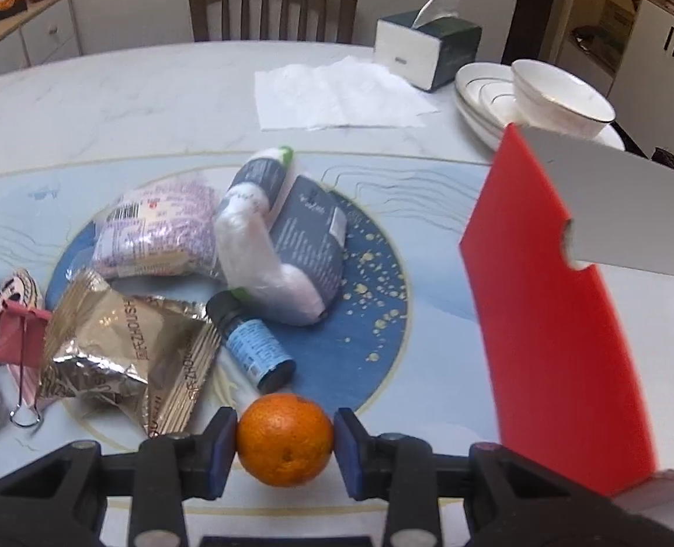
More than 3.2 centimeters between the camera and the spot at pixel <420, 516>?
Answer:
Yes
